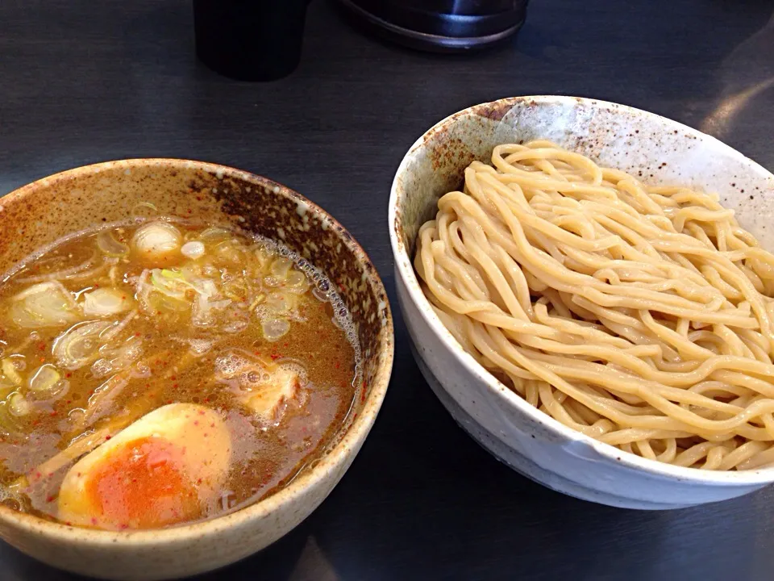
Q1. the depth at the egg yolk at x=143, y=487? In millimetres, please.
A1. 272

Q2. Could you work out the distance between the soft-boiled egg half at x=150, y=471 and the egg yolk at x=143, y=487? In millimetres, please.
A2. 6

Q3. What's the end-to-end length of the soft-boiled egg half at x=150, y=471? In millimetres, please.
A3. 54

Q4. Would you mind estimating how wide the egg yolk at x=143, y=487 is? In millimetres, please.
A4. 31

